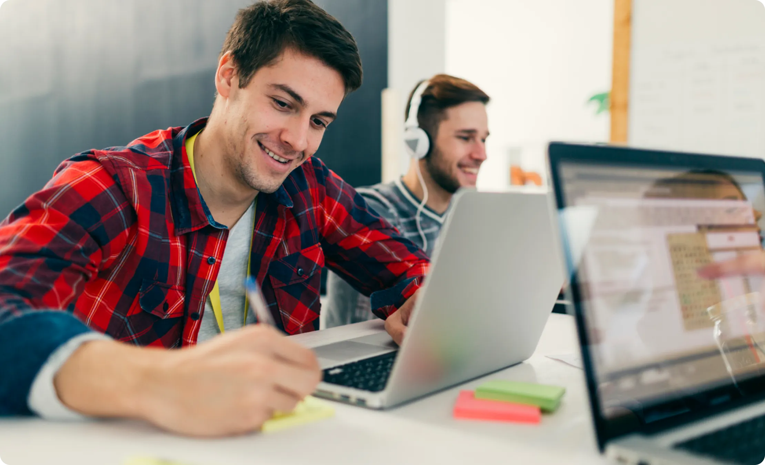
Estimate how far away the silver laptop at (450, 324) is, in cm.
62.9
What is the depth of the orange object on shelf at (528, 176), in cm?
488.7
